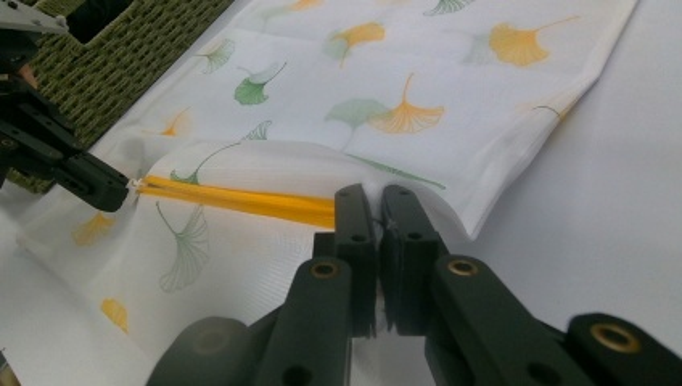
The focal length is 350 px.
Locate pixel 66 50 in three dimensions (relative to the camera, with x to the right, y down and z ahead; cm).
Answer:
(-28.3, -14.7, 35.8)

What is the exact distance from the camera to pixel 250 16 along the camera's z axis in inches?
17.19

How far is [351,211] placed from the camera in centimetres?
9.3

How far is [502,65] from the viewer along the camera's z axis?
245 millimetres

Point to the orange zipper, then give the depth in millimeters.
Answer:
(242, 198), 169 millimeters

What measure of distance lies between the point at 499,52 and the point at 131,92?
0.397 m

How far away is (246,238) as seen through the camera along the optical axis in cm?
16.4

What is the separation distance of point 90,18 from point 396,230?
0.464m

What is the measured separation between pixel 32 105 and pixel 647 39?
400 mm

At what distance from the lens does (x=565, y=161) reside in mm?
189

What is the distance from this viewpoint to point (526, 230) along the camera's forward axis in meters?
0.176

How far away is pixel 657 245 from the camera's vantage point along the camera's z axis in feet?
0.501

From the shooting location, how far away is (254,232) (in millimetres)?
162

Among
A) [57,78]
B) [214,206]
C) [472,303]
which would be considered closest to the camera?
[472,303]

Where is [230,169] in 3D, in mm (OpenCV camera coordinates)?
(-55, -11, 176)

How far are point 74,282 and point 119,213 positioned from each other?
0.205ft

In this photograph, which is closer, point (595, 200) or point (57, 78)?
point (595, 200)

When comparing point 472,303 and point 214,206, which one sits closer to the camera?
point 472,303
